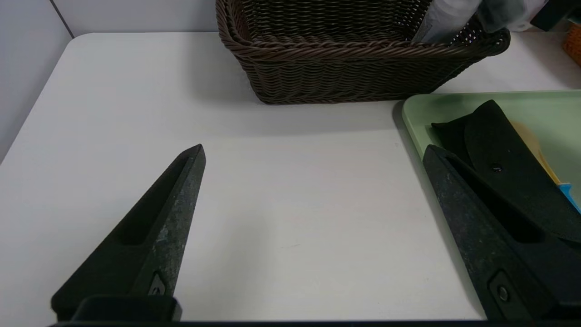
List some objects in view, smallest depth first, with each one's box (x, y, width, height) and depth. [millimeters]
1. brown wicker basket: [216, 0, 294, 104], 258 mm
2. green tray: [402, 90, 179, 113], 368 mm

